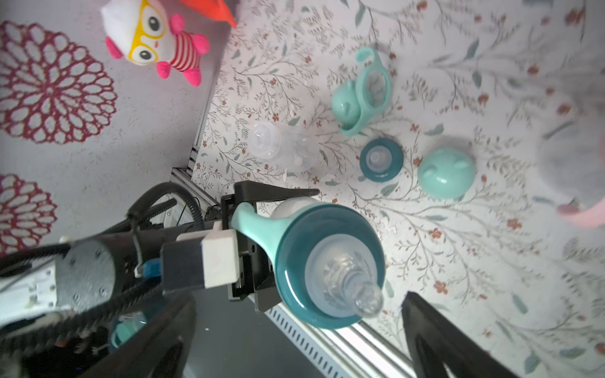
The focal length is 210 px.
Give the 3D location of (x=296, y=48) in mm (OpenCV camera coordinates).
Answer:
(-8, -268, 446)

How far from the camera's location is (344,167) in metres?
0.391

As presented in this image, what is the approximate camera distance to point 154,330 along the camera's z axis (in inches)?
2.82

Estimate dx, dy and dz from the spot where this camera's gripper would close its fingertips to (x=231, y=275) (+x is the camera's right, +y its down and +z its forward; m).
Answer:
(-0.047, 0.006, 0.047)

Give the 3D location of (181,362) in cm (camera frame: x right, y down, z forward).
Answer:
(-4.6, 6.5, 8.3)

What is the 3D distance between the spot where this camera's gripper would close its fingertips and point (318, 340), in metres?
0.395

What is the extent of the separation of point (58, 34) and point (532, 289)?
0.856 metres

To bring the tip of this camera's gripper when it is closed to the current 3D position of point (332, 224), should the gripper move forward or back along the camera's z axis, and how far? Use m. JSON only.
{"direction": "forward", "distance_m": 0.021}

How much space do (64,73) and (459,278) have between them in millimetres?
789

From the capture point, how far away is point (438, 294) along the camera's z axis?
315mm

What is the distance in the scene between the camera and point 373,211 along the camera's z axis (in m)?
0.363

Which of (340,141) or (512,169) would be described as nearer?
(512,169)

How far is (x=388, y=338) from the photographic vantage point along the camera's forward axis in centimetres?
35.1

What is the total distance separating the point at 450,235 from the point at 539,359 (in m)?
0.161

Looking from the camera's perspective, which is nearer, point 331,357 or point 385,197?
point 385,197

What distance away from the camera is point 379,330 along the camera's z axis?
1.171 ft

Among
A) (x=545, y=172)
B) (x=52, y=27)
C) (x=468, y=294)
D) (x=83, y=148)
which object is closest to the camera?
(x=545, y=172)

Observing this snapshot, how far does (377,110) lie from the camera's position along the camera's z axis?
0.338m

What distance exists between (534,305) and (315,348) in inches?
13.47

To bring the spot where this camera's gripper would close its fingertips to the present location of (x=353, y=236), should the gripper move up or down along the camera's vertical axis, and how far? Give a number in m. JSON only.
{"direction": "up", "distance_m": 0.025}

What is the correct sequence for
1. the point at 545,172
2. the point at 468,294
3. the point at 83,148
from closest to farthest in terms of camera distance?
the point at 545,172
the point at 468,294
the point at 83,148

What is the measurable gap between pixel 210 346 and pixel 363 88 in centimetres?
69.1

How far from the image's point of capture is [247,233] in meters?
0.158

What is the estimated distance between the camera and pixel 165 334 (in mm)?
73

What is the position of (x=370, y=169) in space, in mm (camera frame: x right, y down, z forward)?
(114, -24, 343)

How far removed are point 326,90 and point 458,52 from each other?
206mm

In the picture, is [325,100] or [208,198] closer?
[325,100]
